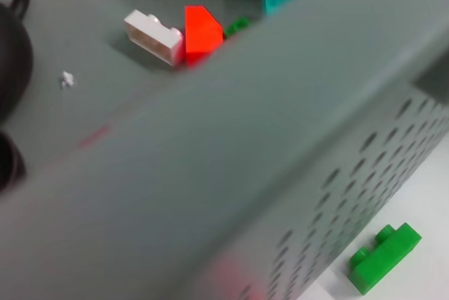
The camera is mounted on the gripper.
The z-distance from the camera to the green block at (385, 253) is 0.21 m.
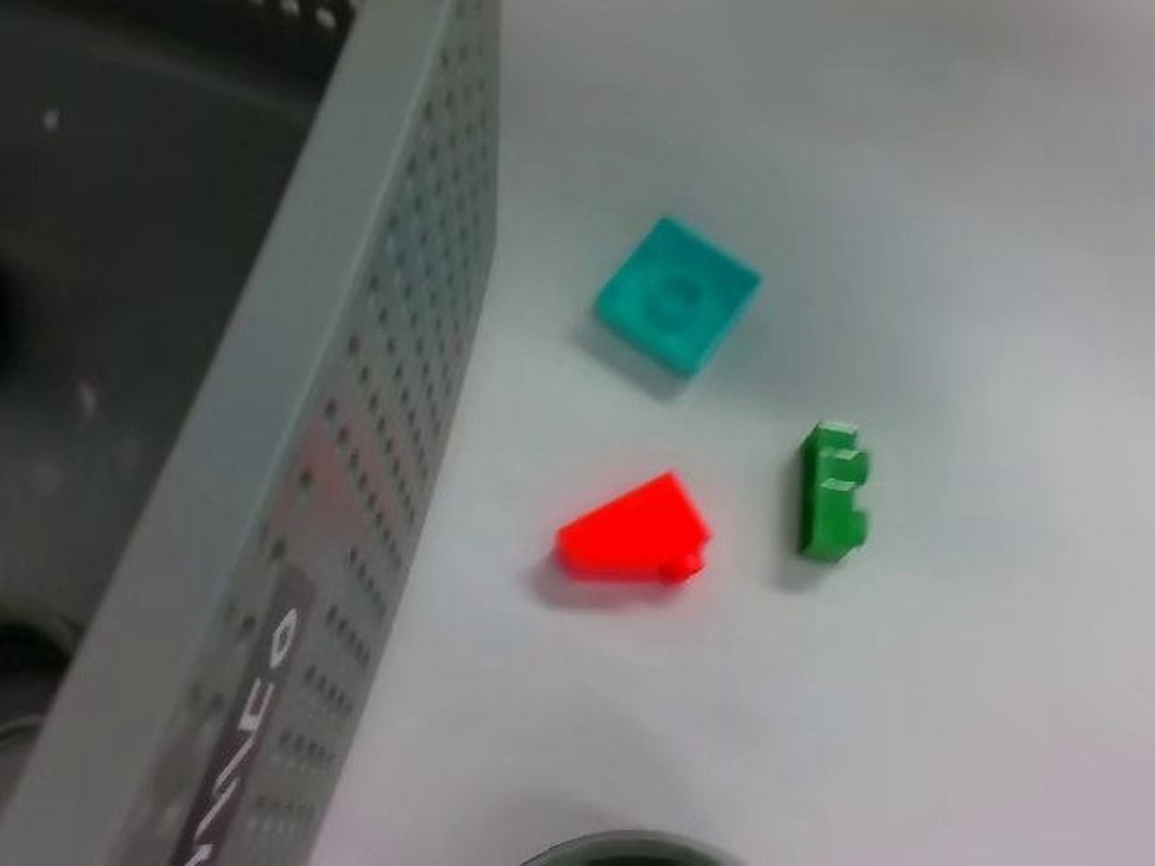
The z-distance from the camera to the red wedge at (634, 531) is 0.26 m.
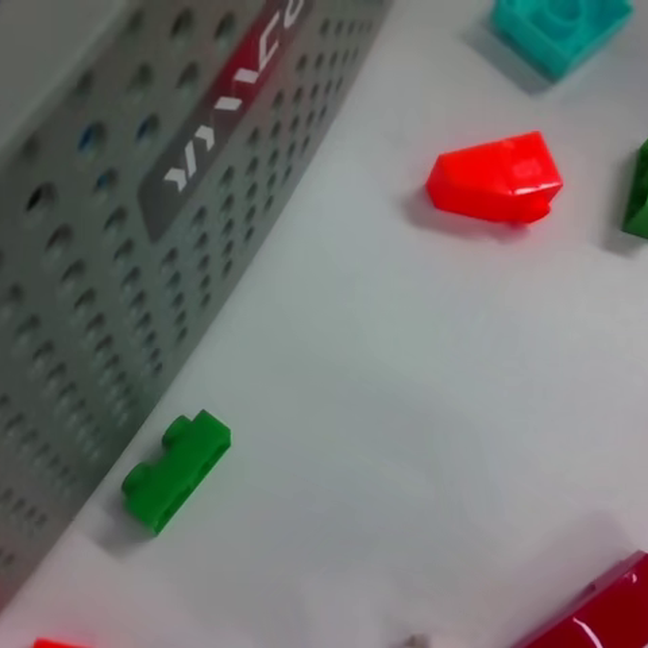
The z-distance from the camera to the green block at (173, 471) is 0.21 m.
